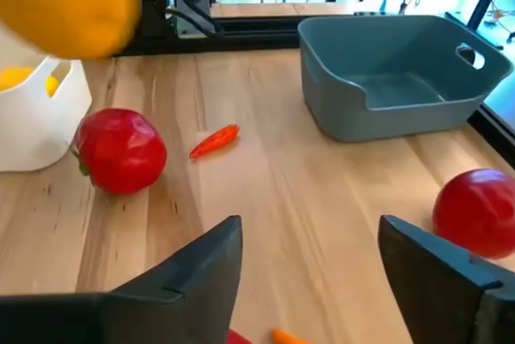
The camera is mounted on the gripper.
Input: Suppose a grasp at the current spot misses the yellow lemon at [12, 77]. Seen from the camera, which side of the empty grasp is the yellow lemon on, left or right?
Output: left
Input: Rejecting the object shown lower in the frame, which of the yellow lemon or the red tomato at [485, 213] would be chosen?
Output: the yellow lemon
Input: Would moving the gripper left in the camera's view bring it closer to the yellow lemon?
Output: yes
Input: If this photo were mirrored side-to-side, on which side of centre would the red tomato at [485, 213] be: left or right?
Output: left
